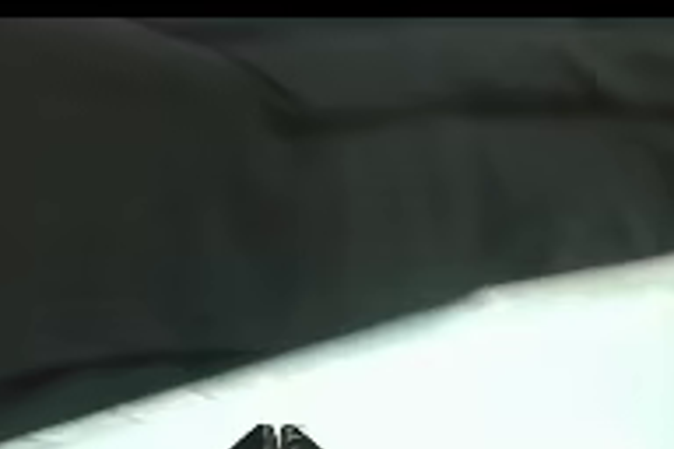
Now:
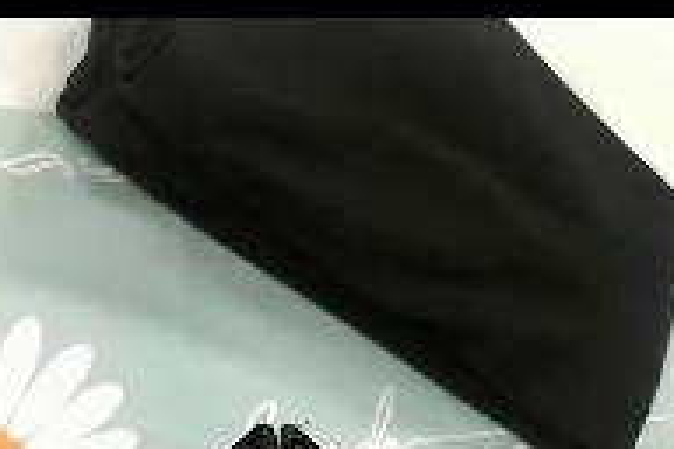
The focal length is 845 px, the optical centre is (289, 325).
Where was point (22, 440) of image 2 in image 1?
out of view
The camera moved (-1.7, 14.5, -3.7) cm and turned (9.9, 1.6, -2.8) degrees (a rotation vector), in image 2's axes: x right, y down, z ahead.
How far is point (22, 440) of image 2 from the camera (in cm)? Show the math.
Match in image 1: out of view, so can't triangulate
Estimated depth ≈ 29.7 cm
